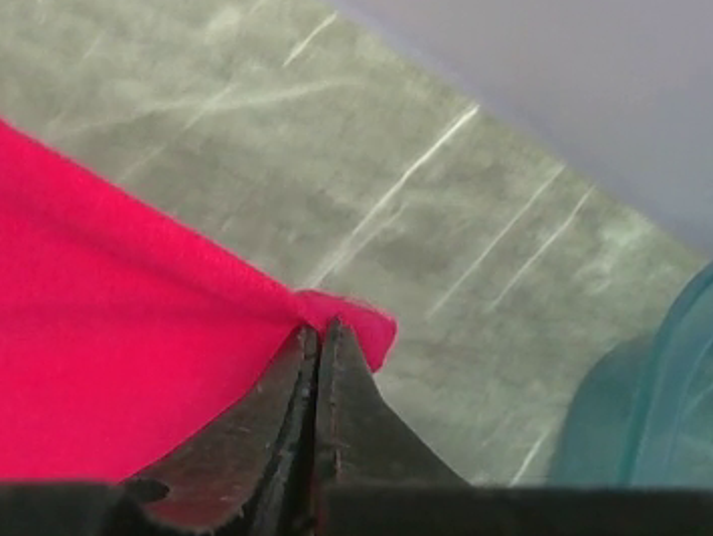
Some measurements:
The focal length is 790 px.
the depth at the spot at x=482, y=402 in cm? A rough figure will do. Digits only. 31
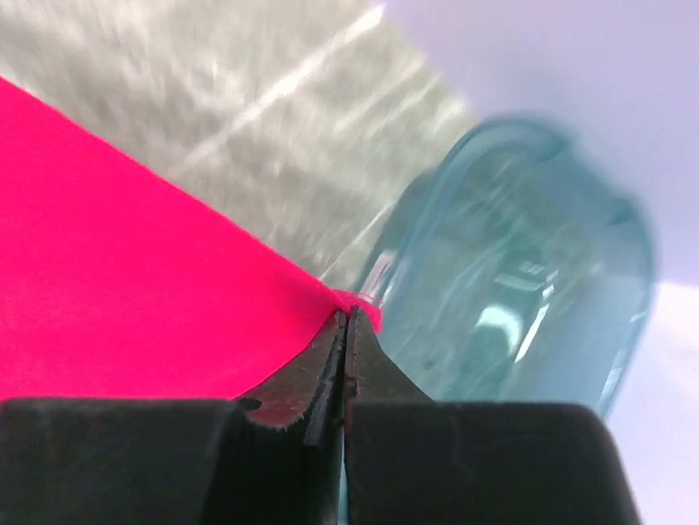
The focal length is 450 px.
the depth at the spot at x=520, y=62 in cm? A rough figure will do. Digits only. 30
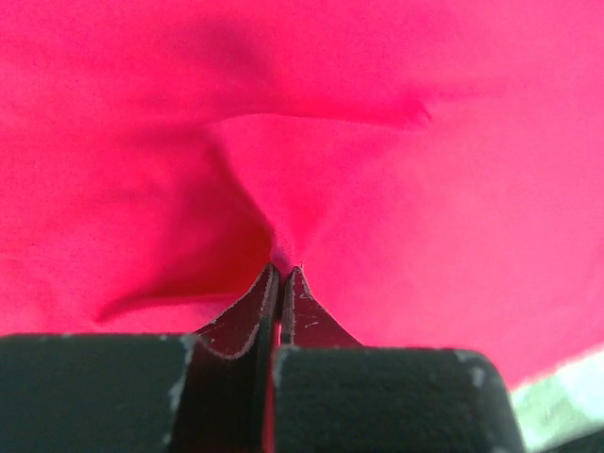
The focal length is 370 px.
the depth at the spot at x=516, y=36 in cm? A rough figure will do. Digits only. 18
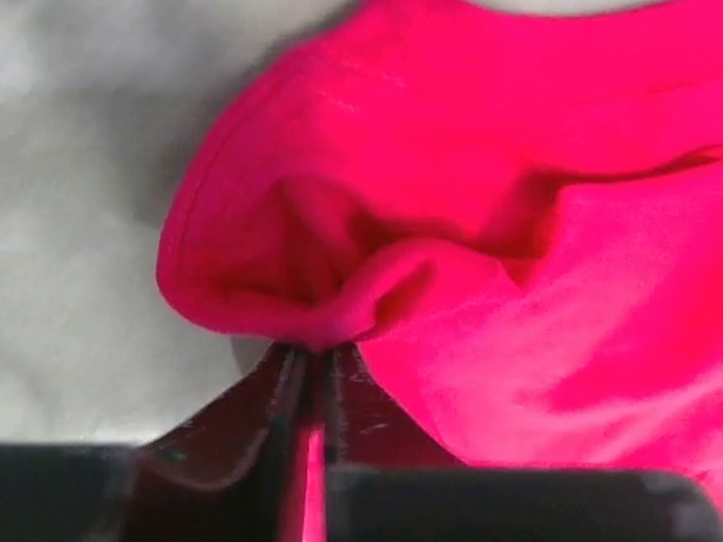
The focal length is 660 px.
the depth at the spot at x=92, y=287 in cm? A rough figure will do. Digits only. 14
